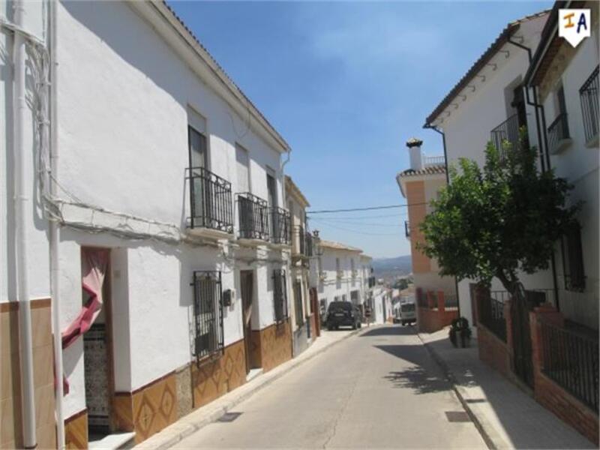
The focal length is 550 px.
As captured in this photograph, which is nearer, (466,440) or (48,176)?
(48,176)

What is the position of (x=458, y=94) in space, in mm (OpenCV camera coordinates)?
(4822, -3979, 16656)

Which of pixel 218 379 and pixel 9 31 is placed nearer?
pixel 9 31

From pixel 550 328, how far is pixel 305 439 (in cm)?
356

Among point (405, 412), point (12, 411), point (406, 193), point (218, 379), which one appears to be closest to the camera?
point (12, 411)

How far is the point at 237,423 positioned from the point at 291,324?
896 cm

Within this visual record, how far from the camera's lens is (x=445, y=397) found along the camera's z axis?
31.1 feet

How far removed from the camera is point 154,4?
782cm

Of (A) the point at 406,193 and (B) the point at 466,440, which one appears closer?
(B) the point at 466,440

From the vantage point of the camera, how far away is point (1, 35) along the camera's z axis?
4.87 meters

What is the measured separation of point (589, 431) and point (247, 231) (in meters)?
7.85

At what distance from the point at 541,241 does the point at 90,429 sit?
781 centimetres

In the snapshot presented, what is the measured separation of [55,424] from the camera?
16.9ft

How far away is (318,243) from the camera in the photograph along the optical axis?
1278 inches

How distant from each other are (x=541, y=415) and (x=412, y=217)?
21872 millimetres

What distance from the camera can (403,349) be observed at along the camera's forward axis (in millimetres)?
18703

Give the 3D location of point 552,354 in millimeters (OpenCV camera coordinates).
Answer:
(3383, 1734, 7344)

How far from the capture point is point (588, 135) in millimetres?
8406

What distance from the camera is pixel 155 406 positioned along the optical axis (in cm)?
737

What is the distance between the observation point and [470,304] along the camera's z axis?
1930cm

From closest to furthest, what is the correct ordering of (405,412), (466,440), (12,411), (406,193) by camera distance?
(12,411) < (466,440) < (405,412) < (406,193)

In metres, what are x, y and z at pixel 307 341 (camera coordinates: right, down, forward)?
(0.30, 4.43, 20.81)

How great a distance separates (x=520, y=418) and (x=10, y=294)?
623 centimetres
